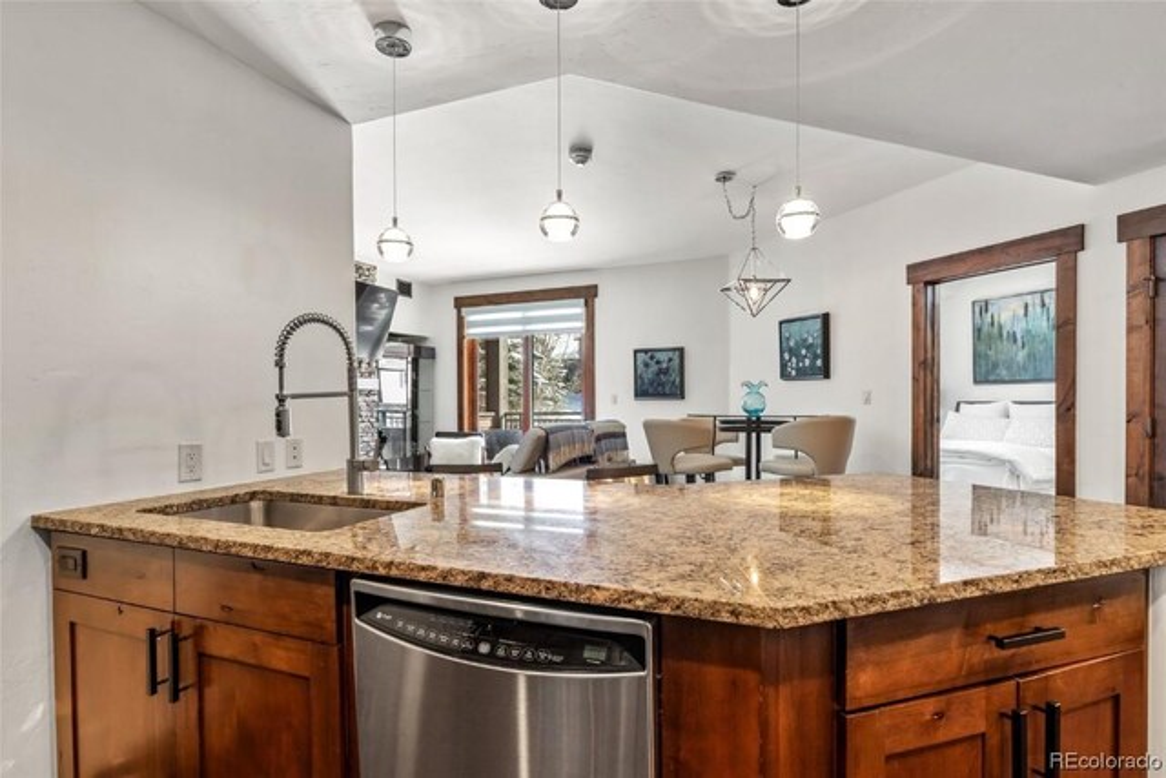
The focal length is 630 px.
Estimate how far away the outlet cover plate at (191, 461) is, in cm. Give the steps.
Endpoints: (190, 443), (190, 483)
True span ≈ 12.4 cm
Span in the image = 483 − 443 = 40 px
Depth = focal length × true span ÷ span in the image = 630 × 12.4 ÷ 40 = 195.3 cm
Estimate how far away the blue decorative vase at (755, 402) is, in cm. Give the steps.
Endpoints: (754, 381), (754, 419)
True span ≈ 31.6 cm
Span in the image = 419 − 381 = 38 px
Depth = focal length × true span ÷ span in the image = 630 × 31.6 ÷ 38 = 523.9 cm
